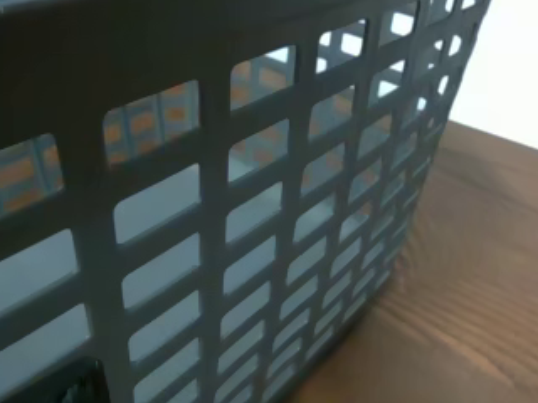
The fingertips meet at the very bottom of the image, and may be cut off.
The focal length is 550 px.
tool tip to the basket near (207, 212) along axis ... 5.9 centimetres
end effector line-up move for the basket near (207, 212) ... 3.2 centimetres to the left, then 0.3 centimetres up
